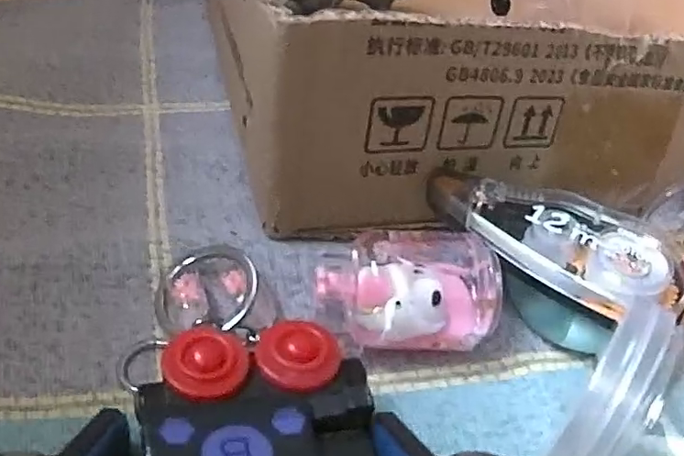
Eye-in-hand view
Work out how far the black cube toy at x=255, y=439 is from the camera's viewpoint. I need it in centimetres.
13 centimetres.
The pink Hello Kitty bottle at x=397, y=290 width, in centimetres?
3 centimetres.
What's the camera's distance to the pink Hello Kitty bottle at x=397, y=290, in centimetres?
17 centimetres.
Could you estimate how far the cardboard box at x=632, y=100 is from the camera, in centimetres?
20 centimetres.
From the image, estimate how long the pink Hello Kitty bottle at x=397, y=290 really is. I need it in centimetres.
5 centimetres.
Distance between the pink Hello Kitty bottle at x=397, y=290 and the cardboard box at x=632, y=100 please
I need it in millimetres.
115 millimetres.
